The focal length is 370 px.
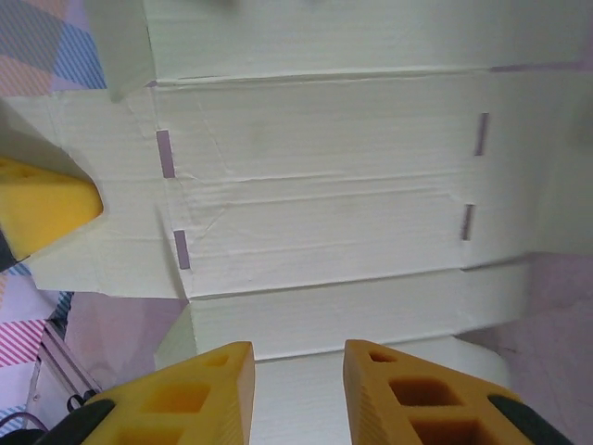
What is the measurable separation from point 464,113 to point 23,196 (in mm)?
186

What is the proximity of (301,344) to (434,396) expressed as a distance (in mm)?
124

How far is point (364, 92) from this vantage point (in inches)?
5.73

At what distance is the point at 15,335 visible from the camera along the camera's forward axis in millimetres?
653

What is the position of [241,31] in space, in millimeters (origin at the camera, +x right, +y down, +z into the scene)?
(-19, -71, 133)

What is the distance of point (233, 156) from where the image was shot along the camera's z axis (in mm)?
153

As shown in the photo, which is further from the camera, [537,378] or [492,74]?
[537,378]

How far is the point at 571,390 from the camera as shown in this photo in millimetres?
208

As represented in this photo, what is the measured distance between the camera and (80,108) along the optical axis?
0.147 m

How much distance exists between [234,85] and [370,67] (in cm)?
5.4

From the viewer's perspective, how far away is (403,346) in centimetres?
19.9

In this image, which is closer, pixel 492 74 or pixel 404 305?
pixel 492 74

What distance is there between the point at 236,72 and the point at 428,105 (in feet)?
0.266

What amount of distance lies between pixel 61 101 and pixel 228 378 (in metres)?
0.136

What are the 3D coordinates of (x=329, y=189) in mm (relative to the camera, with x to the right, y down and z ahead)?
(16, -15, 158)

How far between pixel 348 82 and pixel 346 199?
4.9 cm

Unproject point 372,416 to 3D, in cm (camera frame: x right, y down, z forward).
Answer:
(1.4, 3.3, 6.2)

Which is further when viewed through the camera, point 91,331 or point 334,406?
point 91,331

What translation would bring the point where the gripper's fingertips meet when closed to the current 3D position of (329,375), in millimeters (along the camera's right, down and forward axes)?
(19, 47, 104)

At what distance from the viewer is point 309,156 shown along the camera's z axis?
0.153 metres

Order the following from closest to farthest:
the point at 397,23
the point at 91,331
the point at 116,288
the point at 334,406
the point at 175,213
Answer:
the point at 397,23, the point at 175,213, the point at 116,288, the point at 334,406, the point at 91,331

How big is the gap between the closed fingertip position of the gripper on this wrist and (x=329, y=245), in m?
0.082

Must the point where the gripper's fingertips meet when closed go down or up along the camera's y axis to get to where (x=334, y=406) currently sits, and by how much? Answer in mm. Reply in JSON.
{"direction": "down", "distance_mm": 70}

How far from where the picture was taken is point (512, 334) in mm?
229

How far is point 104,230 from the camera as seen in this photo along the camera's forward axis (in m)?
0.172

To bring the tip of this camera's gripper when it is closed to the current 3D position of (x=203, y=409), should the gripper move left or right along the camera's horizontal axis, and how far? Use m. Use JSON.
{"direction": "left", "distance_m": 0.017}

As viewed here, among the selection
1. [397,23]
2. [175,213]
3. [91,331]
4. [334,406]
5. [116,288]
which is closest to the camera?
[397,23]
